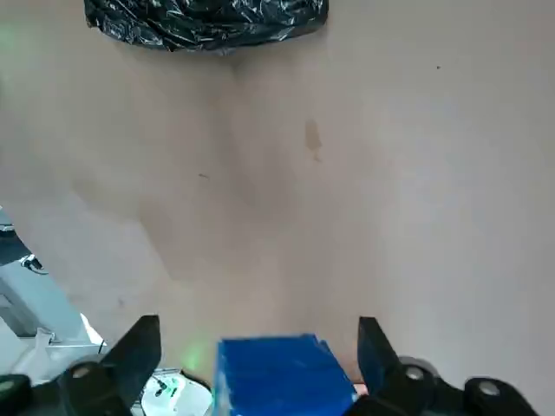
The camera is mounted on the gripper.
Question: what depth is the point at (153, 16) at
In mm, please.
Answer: approx. 437 millimeters

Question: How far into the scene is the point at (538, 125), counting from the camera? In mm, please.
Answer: approx. 455 millimeters

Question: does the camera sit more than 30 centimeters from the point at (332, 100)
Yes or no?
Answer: yes

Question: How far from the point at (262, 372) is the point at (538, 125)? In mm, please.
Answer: approx. 510 millimeters

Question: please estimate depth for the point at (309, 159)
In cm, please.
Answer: approx. 54.4 centimeters

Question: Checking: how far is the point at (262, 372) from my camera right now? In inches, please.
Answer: approx. 6.0 inches

